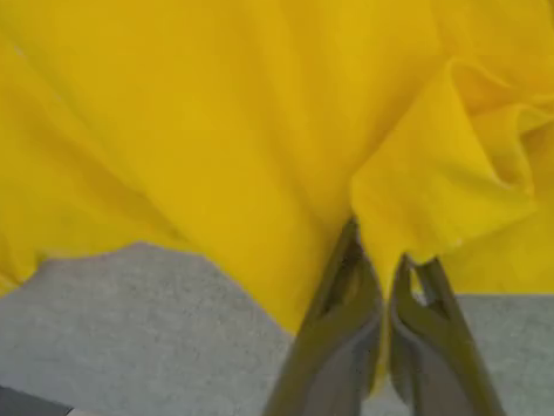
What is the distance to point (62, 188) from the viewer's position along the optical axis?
0.129 metres

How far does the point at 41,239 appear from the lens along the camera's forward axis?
13.4 cm

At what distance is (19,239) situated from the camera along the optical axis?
0.444ft

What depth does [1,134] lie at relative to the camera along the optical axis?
0.132 meters
